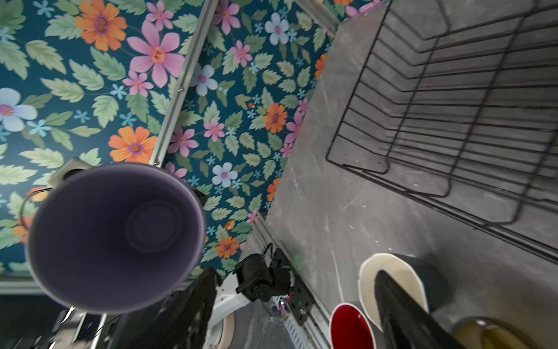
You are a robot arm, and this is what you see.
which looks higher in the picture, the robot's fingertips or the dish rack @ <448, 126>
The dish rack @ <448, 126> is higher in the picture.
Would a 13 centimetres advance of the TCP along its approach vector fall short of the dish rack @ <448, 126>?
Yep
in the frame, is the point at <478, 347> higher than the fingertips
Nope.
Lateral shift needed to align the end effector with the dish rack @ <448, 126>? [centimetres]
Should be 27 centimetres to the right.
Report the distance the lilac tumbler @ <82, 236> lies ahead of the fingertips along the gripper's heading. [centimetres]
Around 4 centimetres to go.
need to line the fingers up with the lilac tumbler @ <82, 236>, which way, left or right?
Left, no doubt.
